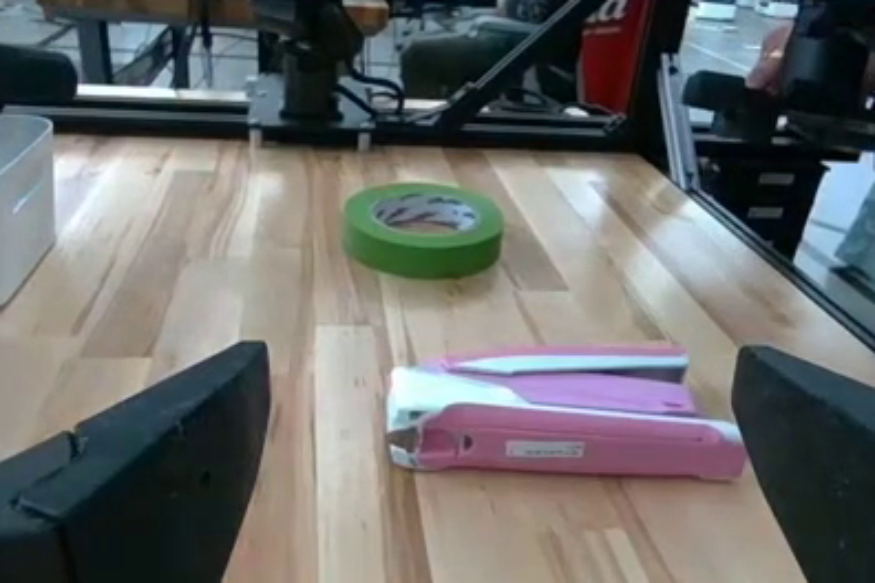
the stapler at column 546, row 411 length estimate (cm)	15.2
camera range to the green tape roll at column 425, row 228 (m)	0.547
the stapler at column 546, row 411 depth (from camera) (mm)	332
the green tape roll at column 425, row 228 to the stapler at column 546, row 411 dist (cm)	24.3
